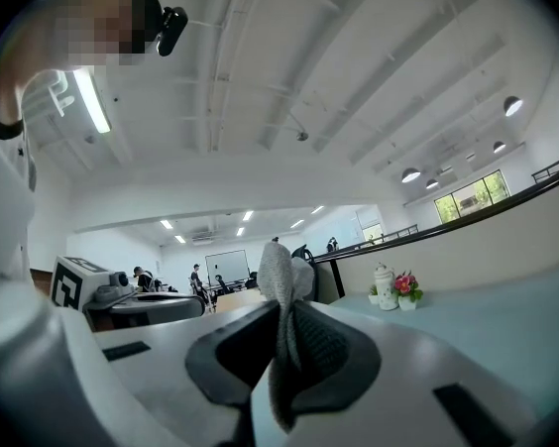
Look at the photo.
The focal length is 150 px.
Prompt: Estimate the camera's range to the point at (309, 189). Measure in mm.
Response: About 3254 mm

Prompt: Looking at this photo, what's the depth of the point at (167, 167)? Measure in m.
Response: About 2.256 m

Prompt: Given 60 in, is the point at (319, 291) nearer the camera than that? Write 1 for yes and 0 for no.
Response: 1

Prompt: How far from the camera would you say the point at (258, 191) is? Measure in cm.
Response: About 277.2 cm

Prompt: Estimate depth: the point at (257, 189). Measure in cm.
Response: About 277.3 cm

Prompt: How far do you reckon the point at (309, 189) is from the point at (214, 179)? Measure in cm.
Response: About 198.5 cm

